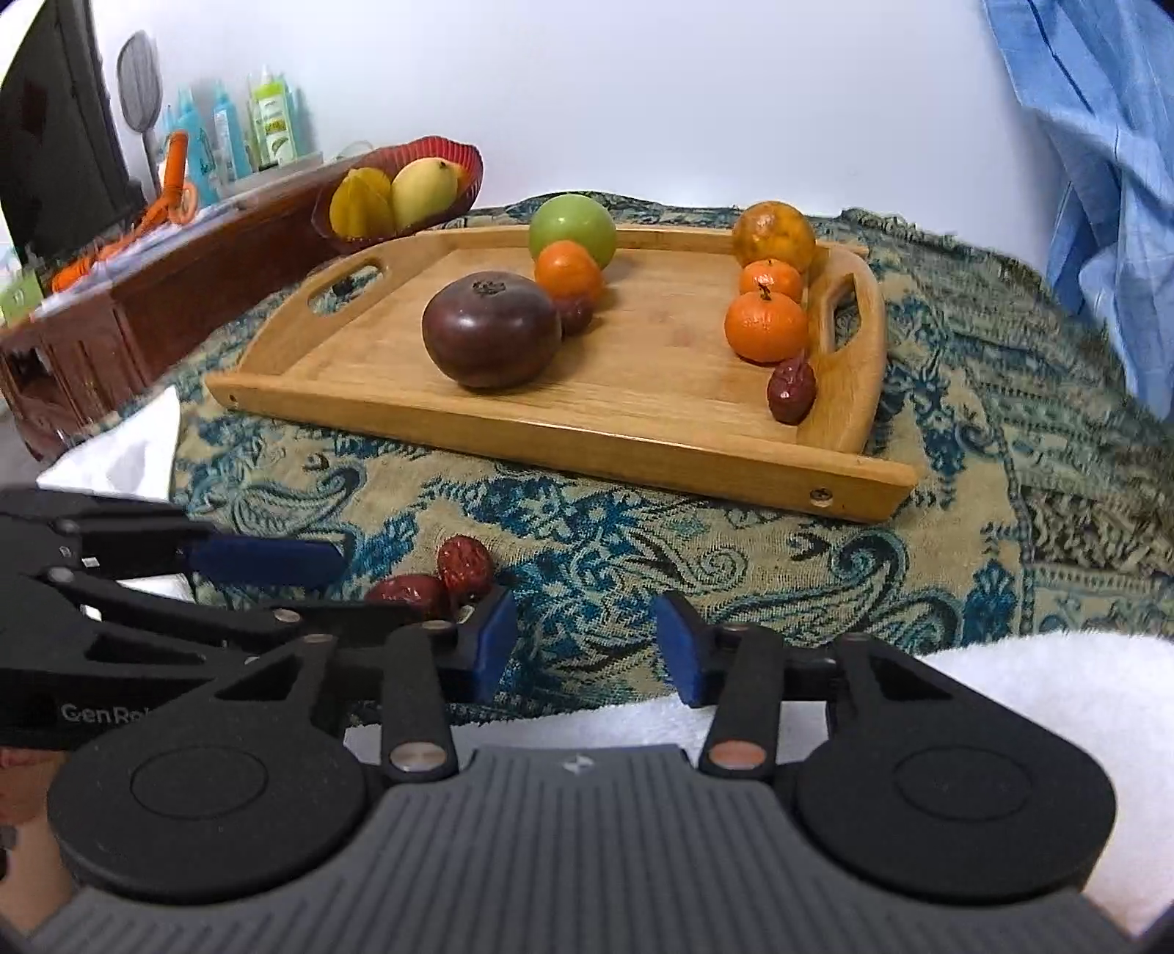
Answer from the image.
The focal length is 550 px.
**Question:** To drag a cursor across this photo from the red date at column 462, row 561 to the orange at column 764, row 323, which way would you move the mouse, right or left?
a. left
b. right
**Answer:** b

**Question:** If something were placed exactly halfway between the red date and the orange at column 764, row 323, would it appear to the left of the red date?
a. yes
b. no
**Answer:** b

